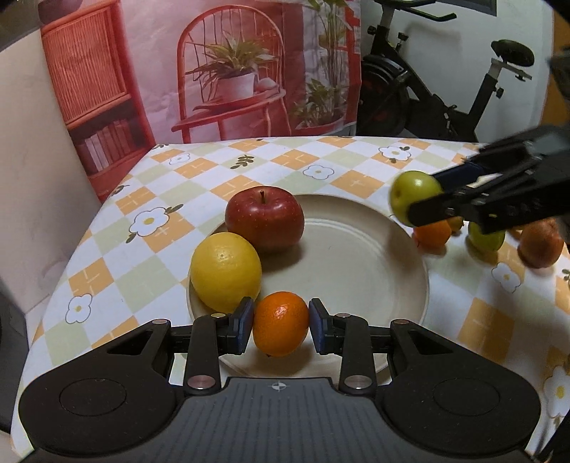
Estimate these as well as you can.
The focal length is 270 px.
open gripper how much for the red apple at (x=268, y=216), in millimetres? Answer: 68 mm
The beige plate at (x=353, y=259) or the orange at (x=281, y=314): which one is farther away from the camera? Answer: The beige plate
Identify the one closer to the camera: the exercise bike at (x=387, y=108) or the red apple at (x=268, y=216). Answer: The red apple
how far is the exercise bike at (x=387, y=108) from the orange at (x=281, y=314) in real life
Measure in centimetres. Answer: 141.0 cm
